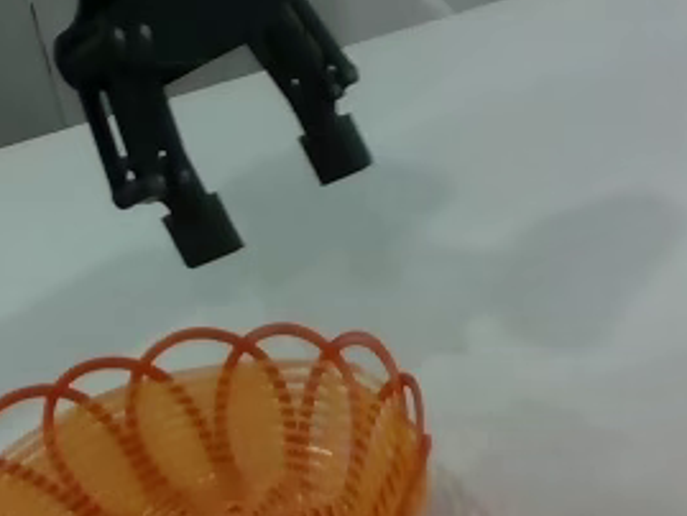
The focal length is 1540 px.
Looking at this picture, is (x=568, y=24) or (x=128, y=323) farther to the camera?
(x=568, y=24)

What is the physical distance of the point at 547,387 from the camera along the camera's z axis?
0.53 metres

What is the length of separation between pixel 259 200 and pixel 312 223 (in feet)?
0.12

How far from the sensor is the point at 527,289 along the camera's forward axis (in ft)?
1.93

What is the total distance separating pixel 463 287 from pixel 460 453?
10.4 centimetres

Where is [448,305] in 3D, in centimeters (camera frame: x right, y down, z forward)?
(3.9, 1.8, 58.5)

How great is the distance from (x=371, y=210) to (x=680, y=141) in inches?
5.24

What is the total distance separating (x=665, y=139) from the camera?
678mm

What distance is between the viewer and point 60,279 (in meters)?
0.64

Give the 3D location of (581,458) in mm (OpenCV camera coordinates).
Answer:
(74, 63, 497)

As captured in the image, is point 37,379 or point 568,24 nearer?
point 37,379

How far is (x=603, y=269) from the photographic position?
59.4 centimetres

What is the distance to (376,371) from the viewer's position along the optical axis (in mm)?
549

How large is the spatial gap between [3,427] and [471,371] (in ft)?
0.55

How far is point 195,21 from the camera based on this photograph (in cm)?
45.8

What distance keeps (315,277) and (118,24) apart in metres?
0.19

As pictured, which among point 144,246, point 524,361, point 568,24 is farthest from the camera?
point 568,24

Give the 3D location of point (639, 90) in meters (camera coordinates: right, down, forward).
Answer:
(0.133, -0.076, 0.723)

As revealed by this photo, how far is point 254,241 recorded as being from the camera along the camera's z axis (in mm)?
646

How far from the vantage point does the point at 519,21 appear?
2.678 ft

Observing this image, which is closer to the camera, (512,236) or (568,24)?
(512,236)

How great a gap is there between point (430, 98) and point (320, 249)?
0.14 m

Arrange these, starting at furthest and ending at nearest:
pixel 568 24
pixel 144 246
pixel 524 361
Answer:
pixel 568 24 > pixel 144 246 > pixel 524 361
